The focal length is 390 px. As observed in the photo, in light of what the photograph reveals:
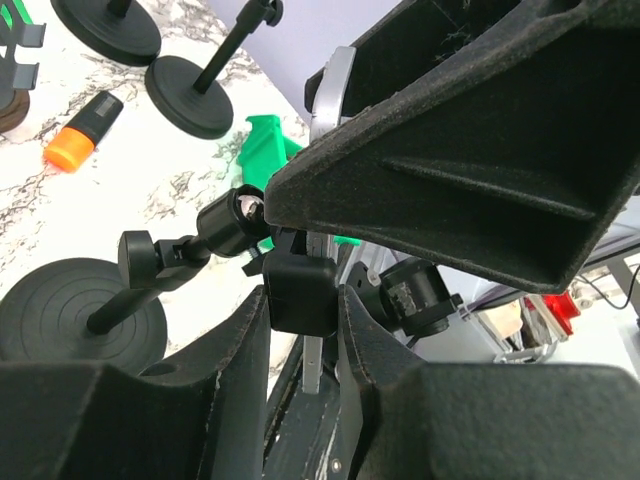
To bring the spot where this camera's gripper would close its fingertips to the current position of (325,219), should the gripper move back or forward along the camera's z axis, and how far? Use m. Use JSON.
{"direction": "back", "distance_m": 0.042}

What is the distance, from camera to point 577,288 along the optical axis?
1.30 meters

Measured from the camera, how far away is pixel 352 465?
7.2 centimetres

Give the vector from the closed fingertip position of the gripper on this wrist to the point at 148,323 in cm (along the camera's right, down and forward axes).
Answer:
(-13.1, 4.3, 15.8)

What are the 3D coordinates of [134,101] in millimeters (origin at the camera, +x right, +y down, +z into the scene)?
(-202, -153, 415)

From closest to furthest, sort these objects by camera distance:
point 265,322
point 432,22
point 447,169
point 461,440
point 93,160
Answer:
1. point 461,440
2. point 447,169
3. point 265,322
4. point 432,22
5. point 93,160

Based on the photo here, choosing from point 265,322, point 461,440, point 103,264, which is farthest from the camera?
point 103,264

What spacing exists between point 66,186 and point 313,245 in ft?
0.95

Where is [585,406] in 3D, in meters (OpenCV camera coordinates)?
(0.022, 0.013, 0.032)

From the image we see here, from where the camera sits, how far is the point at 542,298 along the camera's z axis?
4.196 ft

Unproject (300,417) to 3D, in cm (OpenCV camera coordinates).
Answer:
(-2.3, 17.4, 39.4)

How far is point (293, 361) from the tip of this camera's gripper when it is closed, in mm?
293

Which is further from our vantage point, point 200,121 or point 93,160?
point 200,121

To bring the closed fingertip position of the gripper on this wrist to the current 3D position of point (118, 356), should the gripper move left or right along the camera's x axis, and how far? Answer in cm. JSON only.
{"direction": "left", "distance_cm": 14.1}

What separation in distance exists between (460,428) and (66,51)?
0.48 metres

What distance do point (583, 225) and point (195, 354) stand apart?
9.0 centimetres

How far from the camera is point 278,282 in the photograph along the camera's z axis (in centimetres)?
12.7

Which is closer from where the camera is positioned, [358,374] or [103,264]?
[358,374]

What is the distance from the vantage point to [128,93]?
0.41 meters

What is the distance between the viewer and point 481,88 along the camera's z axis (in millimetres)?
82

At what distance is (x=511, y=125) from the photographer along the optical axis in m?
0.09

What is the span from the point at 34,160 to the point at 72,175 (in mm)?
28

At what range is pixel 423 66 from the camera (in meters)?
0.15

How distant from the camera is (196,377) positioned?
0.07m

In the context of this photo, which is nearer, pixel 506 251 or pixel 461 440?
pixel 461 440
